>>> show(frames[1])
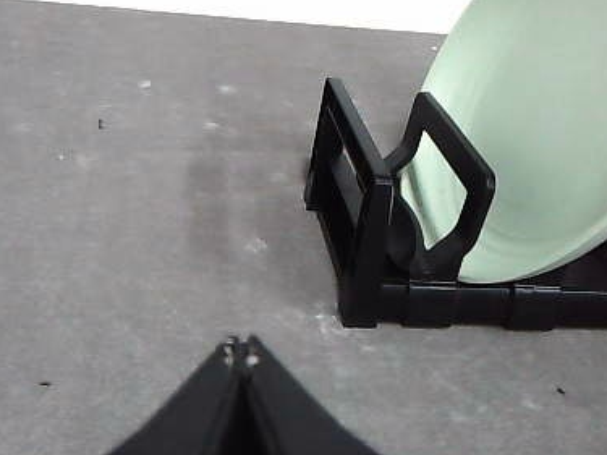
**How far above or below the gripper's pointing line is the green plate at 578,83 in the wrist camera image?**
0.5 centimetres up.

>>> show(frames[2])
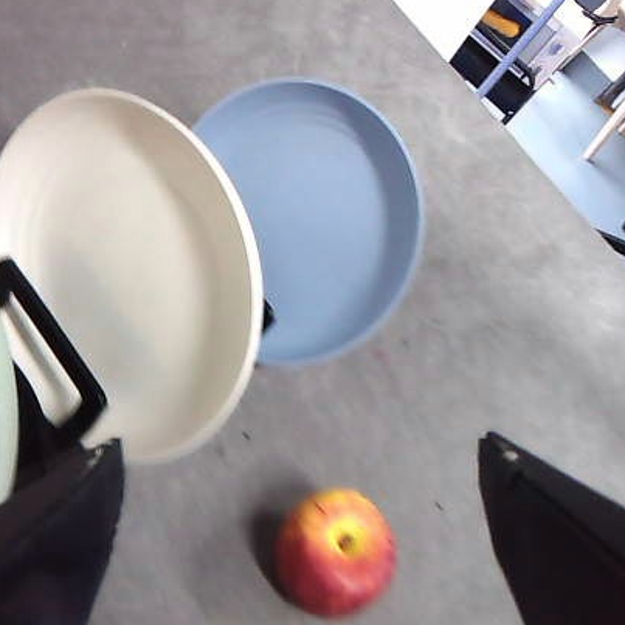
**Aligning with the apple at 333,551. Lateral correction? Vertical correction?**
1.8 centimetres to the right / 20.7 centimetres down.

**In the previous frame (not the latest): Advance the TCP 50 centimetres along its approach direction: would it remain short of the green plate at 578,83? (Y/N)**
N.

